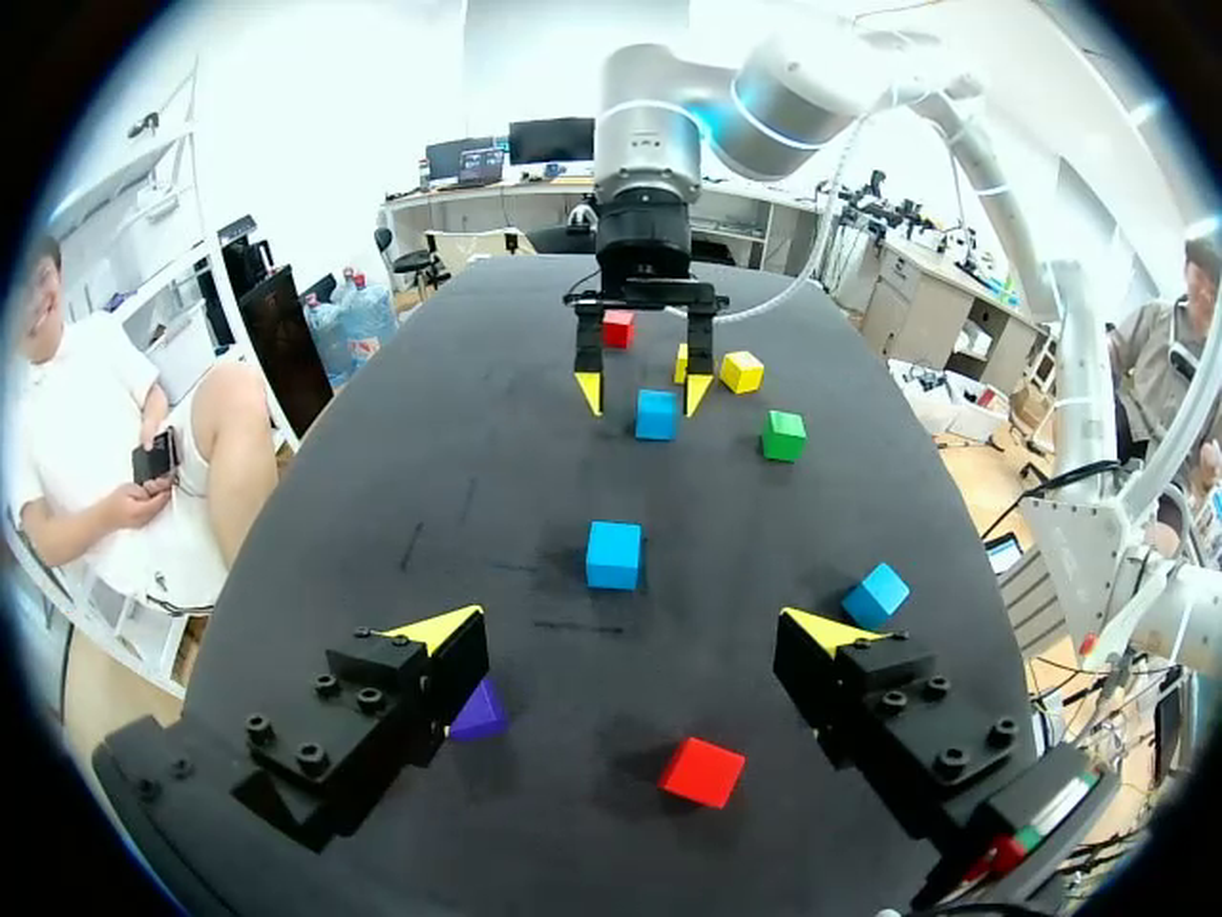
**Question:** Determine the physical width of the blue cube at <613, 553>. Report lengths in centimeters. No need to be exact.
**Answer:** Close to 3cm.

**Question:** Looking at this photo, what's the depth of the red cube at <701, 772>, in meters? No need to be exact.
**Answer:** Roughly 0.15m from the viewpoint.

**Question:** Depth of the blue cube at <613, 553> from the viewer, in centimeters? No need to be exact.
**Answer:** Approximately 23cm.

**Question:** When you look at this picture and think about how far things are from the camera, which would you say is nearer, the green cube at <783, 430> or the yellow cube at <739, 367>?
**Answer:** It looks like the green cube is nearer.

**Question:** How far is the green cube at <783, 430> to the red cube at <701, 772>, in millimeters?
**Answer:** It comes to 258mm.

